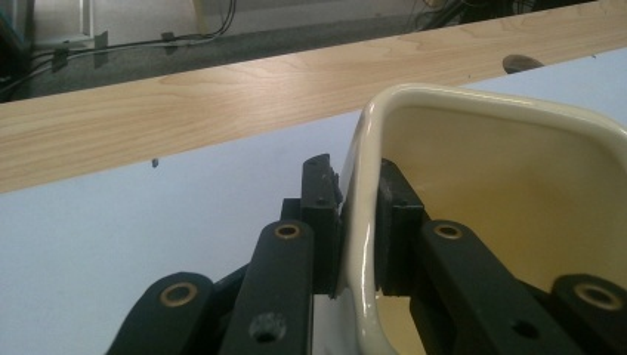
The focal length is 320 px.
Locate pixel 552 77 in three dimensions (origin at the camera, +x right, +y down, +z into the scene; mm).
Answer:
(214, -90, 286)

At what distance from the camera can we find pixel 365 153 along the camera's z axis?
0.240 feet

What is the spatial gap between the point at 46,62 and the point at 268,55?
83.7 centimetres

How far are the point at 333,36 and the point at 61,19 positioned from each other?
116.7 cm

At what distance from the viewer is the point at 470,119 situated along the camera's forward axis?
8.8 centimetres

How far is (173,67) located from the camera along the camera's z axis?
125.8 cm

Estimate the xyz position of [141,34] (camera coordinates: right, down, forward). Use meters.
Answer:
(-0.738, -0.612, 1.364)

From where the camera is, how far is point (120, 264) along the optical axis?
16.6 cm

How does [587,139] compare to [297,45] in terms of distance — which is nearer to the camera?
[587,139]

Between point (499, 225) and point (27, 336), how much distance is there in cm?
21.0

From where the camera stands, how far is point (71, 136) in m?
0.23

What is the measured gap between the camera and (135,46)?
4.300 feet

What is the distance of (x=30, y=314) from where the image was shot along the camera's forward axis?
0.493 ft

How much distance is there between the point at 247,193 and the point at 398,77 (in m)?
0.19

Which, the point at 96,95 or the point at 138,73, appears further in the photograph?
the point at 138,73

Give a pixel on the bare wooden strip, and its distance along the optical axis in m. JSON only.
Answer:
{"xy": [184, 104], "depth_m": 0.258}

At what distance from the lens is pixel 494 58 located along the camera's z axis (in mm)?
328

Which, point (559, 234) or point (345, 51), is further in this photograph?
point (345, 51)
